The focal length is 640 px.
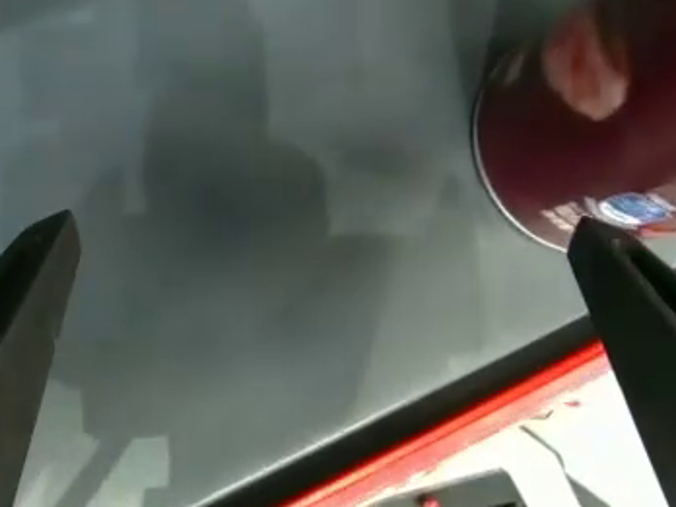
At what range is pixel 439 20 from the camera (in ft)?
0.614

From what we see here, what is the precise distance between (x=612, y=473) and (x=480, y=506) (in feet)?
0.709

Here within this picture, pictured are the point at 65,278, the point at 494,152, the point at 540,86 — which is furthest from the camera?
the point at 494,152

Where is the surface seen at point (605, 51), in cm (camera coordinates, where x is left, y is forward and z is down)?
(-5.1, 12.7, -3.9)

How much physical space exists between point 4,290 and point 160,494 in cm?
7.9

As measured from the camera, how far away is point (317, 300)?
6.62 inches

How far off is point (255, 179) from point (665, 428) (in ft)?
0.361

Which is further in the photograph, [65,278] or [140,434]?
[140,434]

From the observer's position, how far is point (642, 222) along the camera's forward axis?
14.7 centimetres

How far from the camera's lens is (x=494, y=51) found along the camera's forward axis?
0.190 m

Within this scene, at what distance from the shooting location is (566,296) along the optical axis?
7.20 inches

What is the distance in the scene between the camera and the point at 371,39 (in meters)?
0.182

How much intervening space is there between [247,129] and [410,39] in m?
0.054

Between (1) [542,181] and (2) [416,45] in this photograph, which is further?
(2) [416,45]

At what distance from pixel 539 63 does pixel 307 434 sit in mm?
106

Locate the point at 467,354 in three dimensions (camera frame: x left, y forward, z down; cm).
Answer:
(-3.5, 17.5, 2.7)

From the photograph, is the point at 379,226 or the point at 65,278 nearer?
the point at 65,278

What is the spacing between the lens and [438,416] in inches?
6.80

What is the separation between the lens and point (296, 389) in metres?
0.164

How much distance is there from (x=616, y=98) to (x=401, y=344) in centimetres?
7.9

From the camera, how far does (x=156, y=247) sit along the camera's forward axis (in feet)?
0.530

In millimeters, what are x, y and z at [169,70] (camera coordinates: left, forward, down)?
(45, 168, -49)

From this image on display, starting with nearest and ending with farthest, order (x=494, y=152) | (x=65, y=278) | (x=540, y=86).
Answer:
1. (x=65, y=278)
2. (x=540, y=86)
3. (x=494, y=152)
